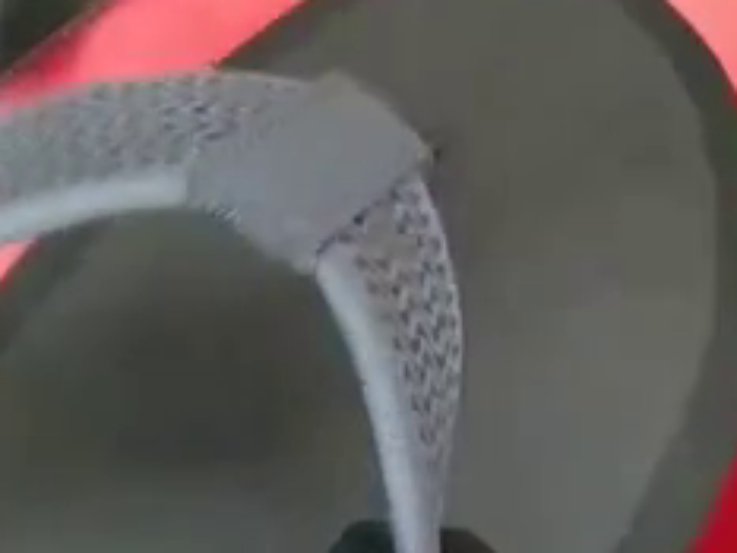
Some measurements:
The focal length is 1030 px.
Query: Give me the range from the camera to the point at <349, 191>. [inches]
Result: 4.0
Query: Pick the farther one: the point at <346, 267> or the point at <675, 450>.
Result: point at <675, 450>
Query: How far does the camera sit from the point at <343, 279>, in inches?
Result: 3.8
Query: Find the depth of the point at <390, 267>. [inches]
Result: 4.1
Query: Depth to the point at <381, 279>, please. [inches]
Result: 4.0
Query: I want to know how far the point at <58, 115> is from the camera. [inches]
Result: 4.3
